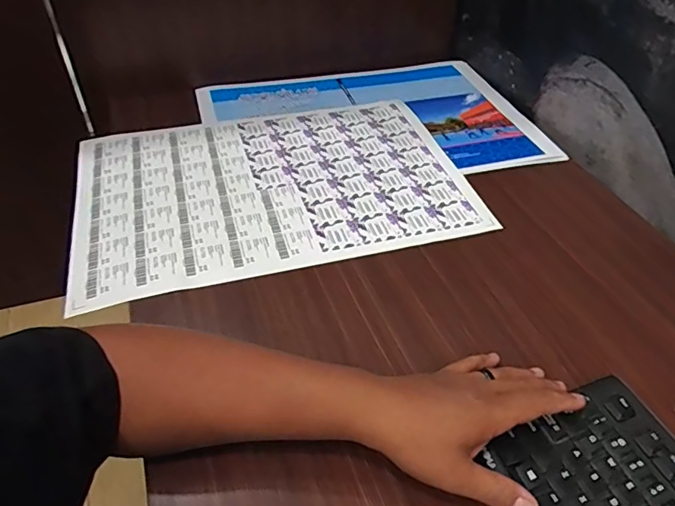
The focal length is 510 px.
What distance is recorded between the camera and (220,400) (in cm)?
36.0

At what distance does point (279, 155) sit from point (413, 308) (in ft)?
1.032

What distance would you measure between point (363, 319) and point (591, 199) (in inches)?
14.42

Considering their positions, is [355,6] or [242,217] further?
[355,6]

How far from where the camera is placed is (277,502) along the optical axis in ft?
1.227

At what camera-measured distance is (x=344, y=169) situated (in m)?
0.685

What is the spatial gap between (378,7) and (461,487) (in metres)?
0.776

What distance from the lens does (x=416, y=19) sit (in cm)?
90.1

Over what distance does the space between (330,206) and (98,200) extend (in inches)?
11.25

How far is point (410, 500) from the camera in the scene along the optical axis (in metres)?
0.378

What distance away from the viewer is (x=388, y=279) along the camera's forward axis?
535mm

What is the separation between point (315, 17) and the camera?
85.6cm

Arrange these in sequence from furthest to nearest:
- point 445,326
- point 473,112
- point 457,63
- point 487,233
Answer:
point 457,63 → point 473,112 → point 487,233 → point 445,326

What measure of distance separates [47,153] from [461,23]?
0.717 m

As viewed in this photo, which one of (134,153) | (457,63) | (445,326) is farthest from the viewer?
(457,63)

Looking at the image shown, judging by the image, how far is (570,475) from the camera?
14.68 inches

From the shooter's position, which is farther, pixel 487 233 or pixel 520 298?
pixel 487 233

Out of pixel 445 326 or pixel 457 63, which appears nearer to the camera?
pixel 445 326

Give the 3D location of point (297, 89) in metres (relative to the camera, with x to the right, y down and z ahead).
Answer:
(-0.066, -0.272, 0.844)

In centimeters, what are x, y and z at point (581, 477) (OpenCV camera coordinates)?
(17.9, 16.5, 37.3)

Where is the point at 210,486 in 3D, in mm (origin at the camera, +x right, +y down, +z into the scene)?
(-95, 175, 380)

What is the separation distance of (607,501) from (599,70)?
0.538 m

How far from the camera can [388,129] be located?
763mm
